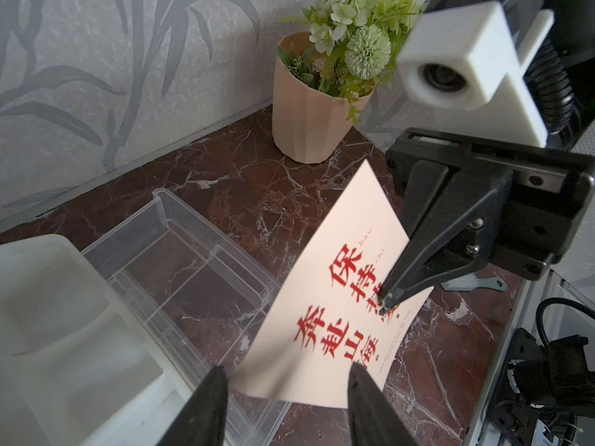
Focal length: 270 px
1. Could you tell me how far apart pixel (339, 151) and the flower pot seen at (308, 108) really are, in cm? Just the number.
21.2
2. Check whether the flower pot seen at (308, 108) lies at a greater depth than pixel (339, 151). Write 1 for yes and 0 for no.
0
3. What's the camera depth reading for pixel (219, 190), in cm? Just the number.
53.5
4. If you measured straight from pixel (28, 124) to pixel (219, 190) with a ruler, what would you get, in cm? Just the number.
28.9
